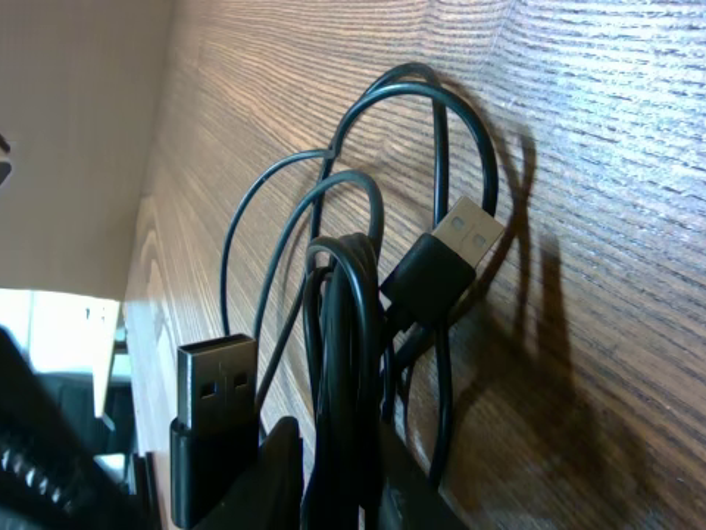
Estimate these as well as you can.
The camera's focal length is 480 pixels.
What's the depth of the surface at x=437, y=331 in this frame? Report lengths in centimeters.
12.8 centimeters
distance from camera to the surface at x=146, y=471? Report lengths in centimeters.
45.4 centimeters
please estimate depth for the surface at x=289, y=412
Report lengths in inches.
8.3 inches
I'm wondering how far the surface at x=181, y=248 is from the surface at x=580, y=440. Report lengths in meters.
0.399 meters
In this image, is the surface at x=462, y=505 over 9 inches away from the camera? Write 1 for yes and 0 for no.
0
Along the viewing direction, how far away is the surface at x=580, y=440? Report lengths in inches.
3.9 inches
